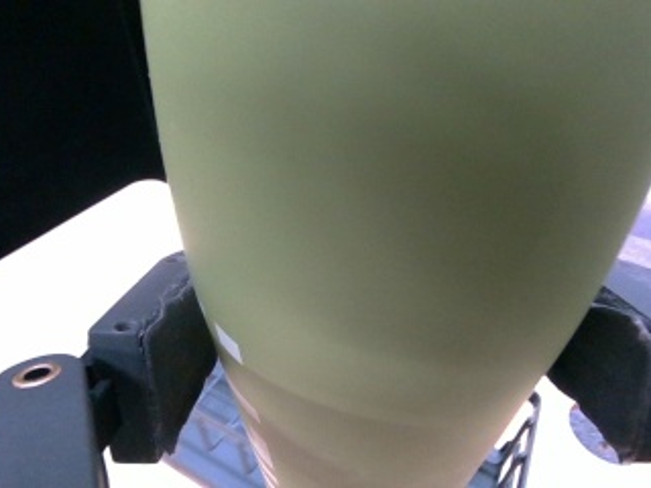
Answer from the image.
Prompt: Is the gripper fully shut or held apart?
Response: Held apart

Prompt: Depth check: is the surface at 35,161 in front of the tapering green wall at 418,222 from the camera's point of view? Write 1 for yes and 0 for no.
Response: 0

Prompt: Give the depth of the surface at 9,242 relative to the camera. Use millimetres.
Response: 1092 millimetres.

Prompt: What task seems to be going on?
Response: Gripping a tapered object above a rack

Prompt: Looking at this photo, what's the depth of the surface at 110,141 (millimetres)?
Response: 1220 millimetres.

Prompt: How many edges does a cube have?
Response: Twelve

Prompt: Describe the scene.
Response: A smooth, pale green object that narrows toward the bottom fills most of the view, with dark gripper fingers on either side of it. Behind it are a bright white surface and a bluish-grey rack or basket with slats. The upper left corner is black.

